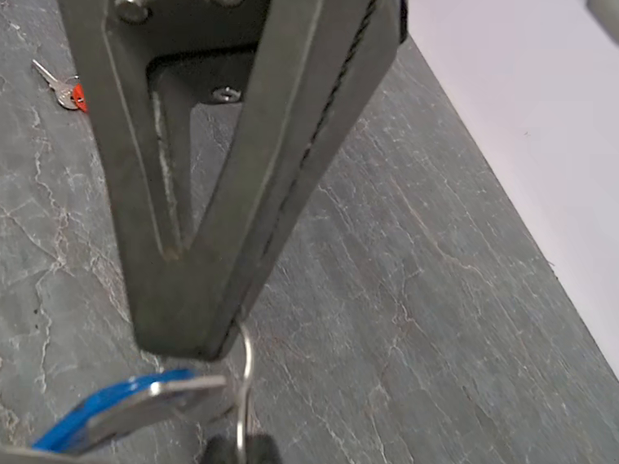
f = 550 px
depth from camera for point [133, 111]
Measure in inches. 4.1
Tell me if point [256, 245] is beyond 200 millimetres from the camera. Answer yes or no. No
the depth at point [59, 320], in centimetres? 25.0
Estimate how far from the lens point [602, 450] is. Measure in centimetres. 48.1
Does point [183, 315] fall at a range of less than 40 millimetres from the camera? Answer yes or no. No
